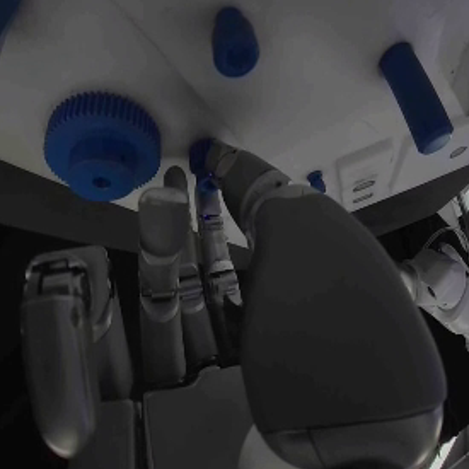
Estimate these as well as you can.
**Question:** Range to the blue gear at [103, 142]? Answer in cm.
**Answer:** It's about 8.4 cm away.

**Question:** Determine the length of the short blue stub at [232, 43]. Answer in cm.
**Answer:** I'd put the short blue stub at [232, 43] at 1.8 cm.

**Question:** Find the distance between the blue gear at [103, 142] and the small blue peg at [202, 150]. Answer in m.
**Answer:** That's roughly 0.054 m.

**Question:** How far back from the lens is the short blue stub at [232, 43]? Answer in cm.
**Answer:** I'd estimate 5.3 cm.

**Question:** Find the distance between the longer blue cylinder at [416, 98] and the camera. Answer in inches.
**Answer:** Estimated at 2.8 in.

